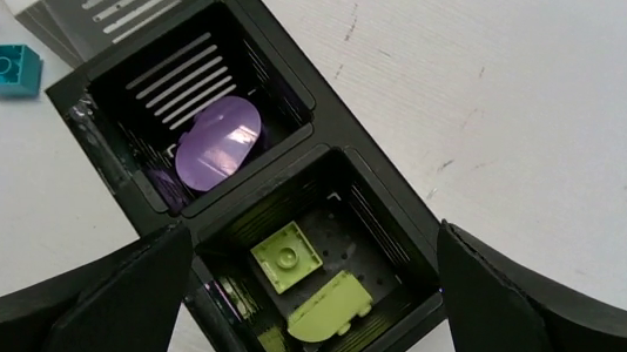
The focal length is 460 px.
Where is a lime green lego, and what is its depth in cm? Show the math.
Pixel: (287, 257)
Edge pixels: (264, 273), (309, 241)
Size in the image = √((309 - 264)² + (273 - 241)²) = 55 px
Physical size ≈ 3.3 cm
Distance = focal length · physical size / size in the image = 460 · 3.3 / 55 = 27.6 cm
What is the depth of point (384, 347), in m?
0.185
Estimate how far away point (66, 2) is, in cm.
22.9
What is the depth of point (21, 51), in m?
0.328
